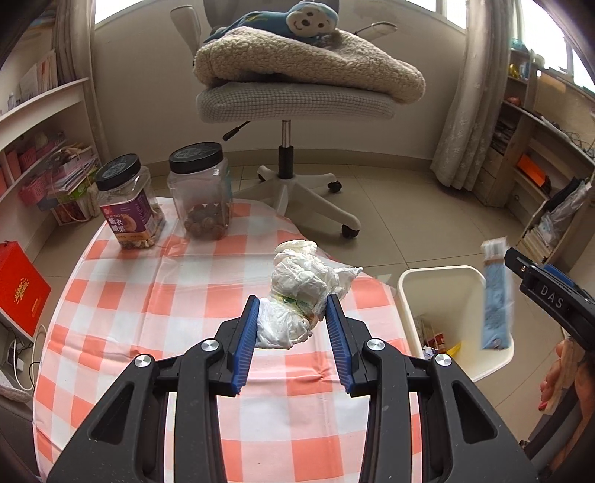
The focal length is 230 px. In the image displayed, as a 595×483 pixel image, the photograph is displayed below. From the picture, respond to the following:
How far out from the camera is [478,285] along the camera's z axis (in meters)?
0.356

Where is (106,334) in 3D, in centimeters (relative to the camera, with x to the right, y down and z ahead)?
(-29.2, 13.9, 25.0)

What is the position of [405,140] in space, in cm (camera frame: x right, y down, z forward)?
(69.2, -65.1, 117.9)

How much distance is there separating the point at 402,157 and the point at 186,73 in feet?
4.340

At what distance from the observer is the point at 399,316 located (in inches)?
12.46

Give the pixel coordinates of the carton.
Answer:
(496, 297)

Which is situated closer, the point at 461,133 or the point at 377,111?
the point at 377,111

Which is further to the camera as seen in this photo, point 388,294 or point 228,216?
point 228,216

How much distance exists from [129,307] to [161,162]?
1.112m

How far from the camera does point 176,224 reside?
43.1cm

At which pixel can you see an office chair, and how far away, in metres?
[293,100], 0.355 metres

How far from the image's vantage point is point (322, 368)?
25.0 cm

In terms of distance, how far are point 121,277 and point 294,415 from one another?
14.30 inches

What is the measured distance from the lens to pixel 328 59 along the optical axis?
1.087 feet

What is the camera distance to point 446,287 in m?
0.393

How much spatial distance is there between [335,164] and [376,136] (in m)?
0.307

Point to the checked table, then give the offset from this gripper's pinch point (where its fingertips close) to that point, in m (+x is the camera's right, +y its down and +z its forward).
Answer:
[148, 297], offset (-0.231, 0.047, 0.178)

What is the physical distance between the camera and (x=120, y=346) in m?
0.242

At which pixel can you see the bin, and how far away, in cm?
(438, 275), 37.2 cm

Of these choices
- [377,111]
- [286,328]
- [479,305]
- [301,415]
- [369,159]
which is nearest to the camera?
[286,328]

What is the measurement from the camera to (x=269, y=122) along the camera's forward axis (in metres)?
1.076

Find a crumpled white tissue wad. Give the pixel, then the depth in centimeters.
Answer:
(297,297), 11.5 centimeters
